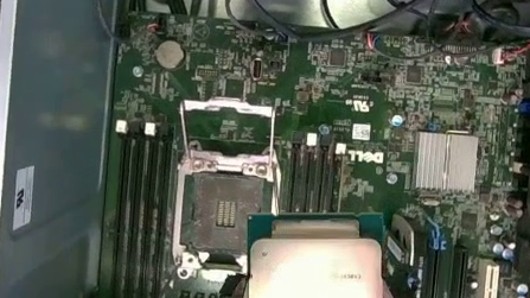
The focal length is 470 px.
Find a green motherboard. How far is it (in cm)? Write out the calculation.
Pixel: (370, 131)
Opposite edges: (108, 167), (508, 194)
Apparent span = √((508 − 108)² + (194 − 167)²) = 401 px
Actual span ≈ 30.1 cm
Distance from the camera = focal length × actual span / apparent span = 470 × 30.1 / 401 = 35.3 cm
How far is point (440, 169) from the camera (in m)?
0.344
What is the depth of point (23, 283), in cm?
24.5
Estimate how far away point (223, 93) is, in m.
0.350
